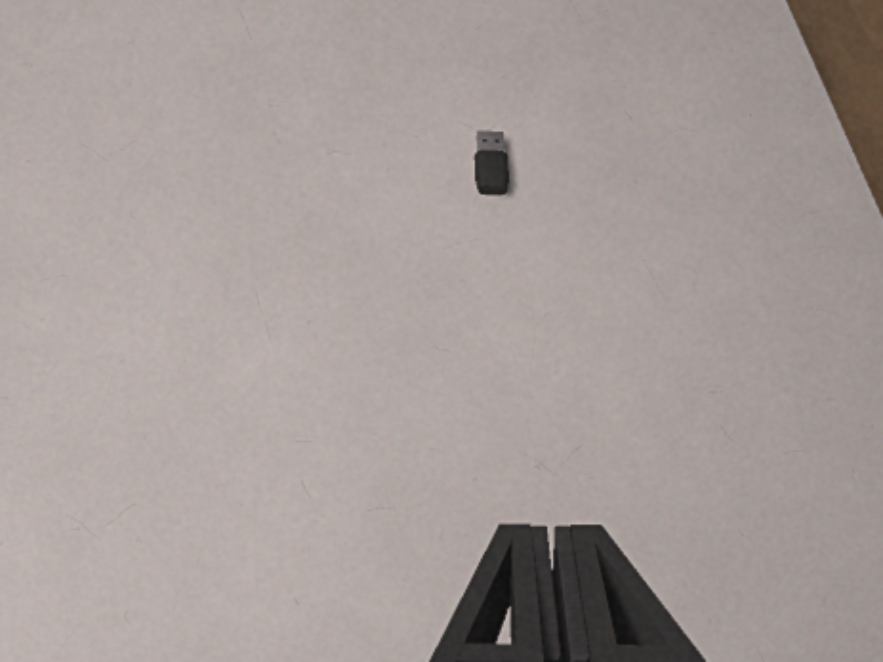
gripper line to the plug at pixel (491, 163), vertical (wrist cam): 0.009m up
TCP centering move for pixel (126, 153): 0.161m to the left and 0.015m up
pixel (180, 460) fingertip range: 0.233m
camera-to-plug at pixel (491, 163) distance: 0.403m
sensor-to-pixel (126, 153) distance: 0.393m
